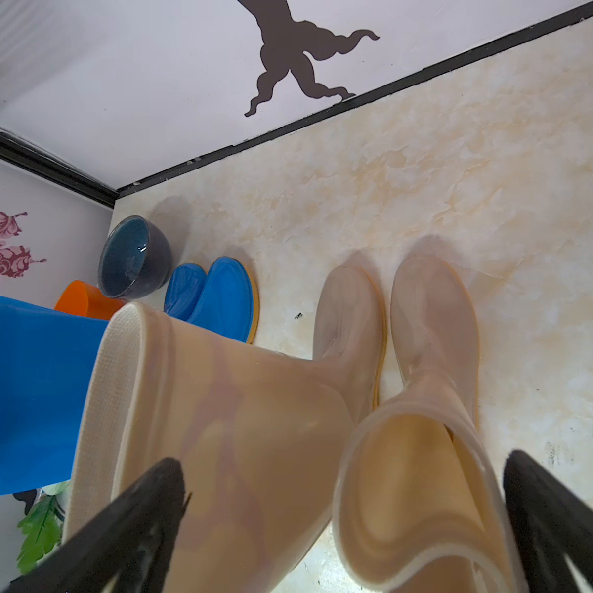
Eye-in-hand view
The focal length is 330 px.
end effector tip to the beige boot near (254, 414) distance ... 0.133 meters
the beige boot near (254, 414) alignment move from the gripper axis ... left by 0.058 meters, down by 0.076 meters
